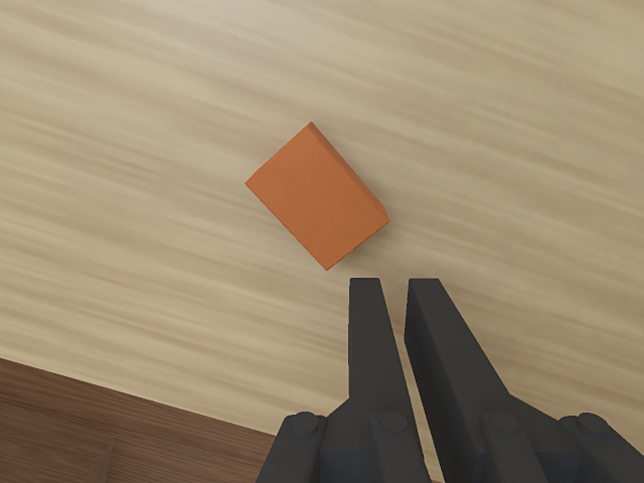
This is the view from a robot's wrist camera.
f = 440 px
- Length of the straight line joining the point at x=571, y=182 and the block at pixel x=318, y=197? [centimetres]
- 8.4 cm
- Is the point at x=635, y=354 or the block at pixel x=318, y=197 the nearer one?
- The block at pixel x=318, y=197
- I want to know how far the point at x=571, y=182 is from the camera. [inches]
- 5.6 in
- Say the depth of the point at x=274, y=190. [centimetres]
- 12.9 cm
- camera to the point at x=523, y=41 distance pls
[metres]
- 0.130 m
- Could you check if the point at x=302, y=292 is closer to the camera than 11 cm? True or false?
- False
